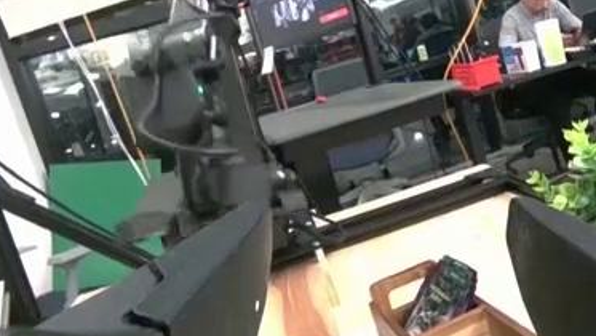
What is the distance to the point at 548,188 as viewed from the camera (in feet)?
1.297

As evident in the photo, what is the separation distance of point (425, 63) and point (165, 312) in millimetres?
3638

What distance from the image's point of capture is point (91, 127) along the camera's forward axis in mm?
3606

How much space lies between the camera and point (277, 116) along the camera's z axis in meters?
1.574

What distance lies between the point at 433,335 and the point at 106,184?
3080 mm

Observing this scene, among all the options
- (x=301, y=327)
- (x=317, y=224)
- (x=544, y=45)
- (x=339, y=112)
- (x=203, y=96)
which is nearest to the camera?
(x=203, y=96)

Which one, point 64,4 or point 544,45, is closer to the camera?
point 544,45

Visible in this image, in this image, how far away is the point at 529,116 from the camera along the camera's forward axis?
2668 millimetres

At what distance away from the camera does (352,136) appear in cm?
110.5

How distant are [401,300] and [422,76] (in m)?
3.220

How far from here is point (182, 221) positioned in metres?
0.493

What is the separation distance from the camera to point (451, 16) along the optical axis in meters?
3.534

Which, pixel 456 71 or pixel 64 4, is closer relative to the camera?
pixel 456 71

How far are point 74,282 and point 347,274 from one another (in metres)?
1.642

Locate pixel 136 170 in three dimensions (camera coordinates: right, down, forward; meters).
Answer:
(-0.954, 0.008, 3.248)

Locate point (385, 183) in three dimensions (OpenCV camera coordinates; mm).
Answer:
(594, 99, 3458)

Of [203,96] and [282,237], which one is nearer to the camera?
[203,96]

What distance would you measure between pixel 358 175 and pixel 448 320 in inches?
120.44

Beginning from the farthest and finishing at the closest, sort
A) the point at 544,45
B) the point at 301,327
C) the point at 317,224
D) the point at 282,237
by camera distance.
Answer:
1. the point at 544,45
2. the point at 317,224
3. the point at 282,237
4. the point at 301,327

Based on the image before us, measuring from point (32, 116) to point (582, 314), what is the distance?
389.7 centimetres

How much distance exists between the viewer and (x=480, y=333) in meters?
0.411

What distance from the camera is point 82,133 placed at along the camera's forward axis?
142.28 inches

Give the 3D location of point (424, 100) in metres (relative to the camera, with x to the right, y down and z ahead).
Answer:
(0.274, -0.146, 1.098)
